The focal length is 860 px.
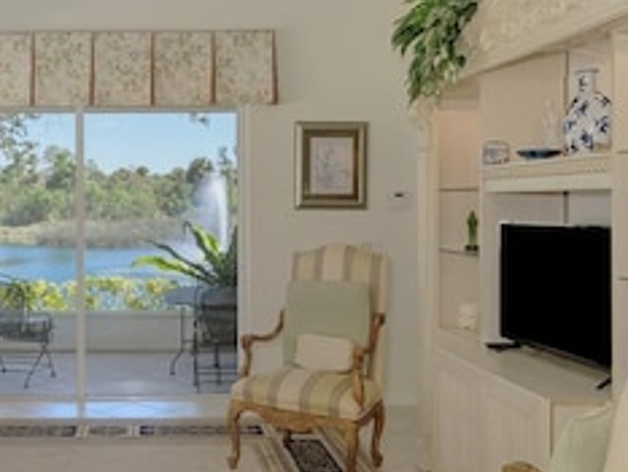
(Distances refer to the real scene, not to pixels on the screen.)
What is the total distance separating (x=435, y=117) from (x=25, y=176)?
2.99m

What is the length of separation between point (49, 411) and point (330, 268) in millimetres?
2190

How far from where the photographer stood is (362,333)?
17.1 feet

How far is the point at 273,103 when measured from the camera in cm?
604

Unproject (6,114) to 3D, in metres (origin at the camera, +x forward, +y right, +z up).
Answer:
(5.92, -2.24, 0.89)

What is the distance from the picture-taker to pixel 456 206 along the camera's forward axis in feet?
15.7

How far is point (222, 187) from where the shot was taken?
620cm

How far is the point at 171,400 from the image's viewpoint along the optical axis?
611 cm

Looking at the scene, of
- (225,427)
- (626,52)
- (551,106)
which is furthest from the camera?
(225,427)

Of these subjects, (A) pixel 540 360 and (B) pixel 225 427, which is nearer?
(A) pixel 540 360

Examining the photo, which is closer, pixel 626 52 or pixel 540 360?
pixel 626 52

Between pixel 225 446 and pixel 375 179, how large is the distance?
2.20m

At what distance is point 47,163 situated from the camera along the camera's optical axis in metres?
5.97

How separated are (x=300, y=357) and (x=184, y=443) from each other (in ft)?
2.85

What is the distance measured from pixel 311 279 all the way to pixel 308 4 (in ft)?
6.64

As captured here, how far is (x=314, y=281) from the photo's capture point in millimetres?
5379

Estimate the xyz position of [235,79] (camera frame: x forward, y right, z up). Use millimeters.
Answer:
(5965, -567, 1092)

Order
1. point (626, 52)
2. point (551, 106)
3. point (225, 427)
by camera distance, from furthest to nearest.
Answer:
point (225, 427) > point (551, 106) > point (626, 52)

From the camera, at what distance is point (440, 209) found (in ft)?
15.6

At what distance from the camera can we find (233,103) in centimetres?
601

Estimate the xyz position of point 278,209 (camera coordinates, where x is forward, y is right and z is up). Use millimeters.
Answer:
(6142, -279, 192)

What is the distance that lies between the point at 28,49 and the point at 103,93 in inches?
24.6
